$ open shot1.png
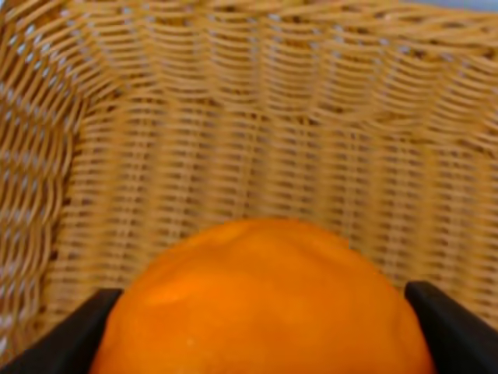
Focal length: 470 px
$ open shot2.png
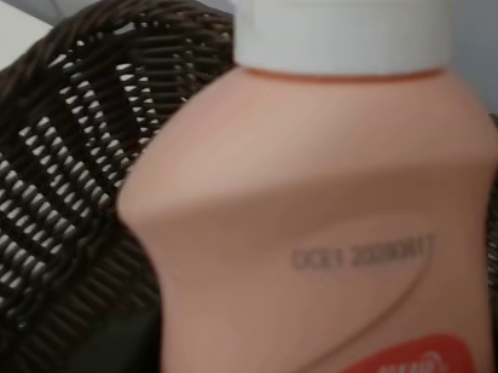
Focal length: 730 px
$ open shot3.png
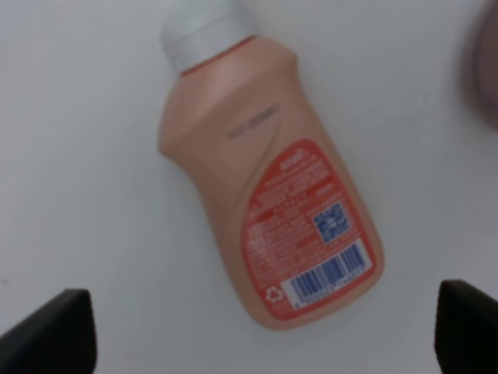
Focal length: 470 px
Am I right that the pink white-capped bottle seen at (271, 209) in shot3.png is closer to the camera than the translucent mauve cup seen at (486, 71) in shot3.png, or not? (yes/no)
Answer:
yes
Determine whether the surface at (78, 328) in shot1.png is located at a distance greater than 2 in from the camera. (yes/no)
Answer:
yes
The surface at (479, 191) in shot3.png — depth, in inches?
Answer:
It's 8 in away.
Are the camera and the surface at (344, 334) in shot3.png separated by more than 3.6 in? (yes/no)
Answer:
yes
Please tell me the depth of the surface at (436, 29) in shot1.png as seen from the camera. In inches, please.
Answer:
7 in.
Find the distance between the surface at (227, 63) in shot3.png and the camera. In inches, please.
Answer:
Roughly 6 in.
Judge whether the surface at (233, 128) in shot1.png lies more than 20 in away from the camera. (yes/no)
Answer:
no
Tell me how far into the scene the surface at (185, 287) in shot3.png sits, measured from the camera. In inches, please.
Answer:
Looks like 8 in.
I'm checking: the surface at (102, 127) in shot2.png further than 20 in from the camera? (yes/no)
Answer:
no
